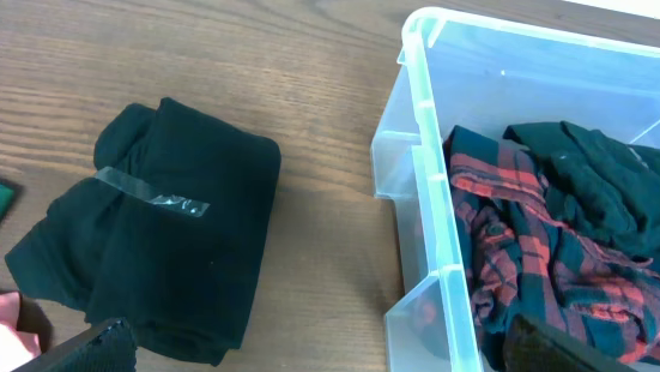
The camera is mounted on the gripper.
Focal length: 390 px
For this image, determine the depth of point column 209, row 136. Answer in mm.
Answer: 293 mm
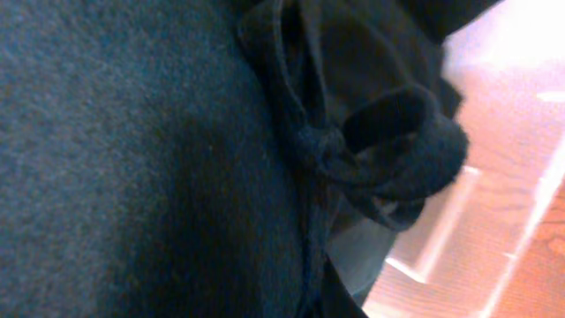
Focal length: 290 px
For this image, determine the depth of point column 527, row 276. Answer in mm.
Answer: 392 mm
